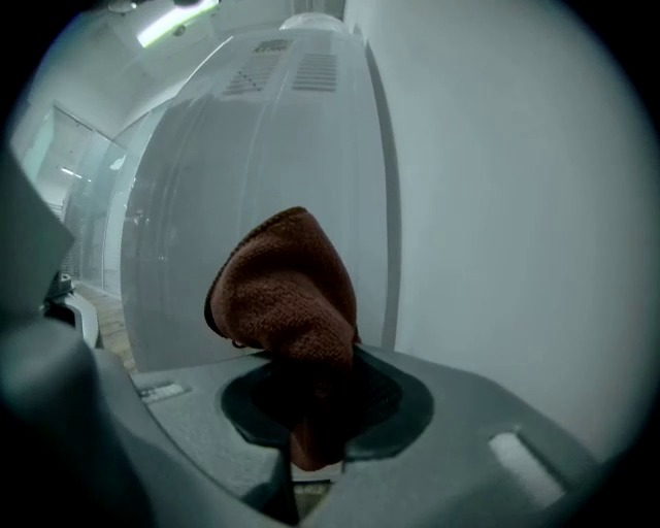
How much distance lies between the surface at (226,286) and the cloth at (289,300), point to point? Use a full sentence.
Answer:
Taking depth into account, the surface at (226,286) and the cloth at (289,300) are 35 mm apart.
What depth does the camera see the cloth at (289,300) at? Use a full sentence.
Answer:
The distance between the lens and the cloth at (289,300) is 76 mm.
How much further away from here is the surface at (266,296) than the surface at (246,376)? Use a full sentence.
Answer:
The distance from the camera to the surface at (266,296) exceeds that to the surface at (246,376) by 21 mm.
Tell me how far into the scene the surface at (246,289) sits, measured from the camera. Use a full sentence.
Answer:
The surface at (246,289) lies at roughly 75 mm from the camera.
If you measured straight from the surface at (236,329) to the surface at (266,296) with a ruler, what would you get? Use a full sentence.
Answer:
The vector from the surface at (236,329) to the surface at (266,296) has a length of 29 mm.
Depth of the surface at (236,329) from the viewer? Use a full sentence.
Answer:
From the lens, the surface at (236,329) is about 76 mm away.
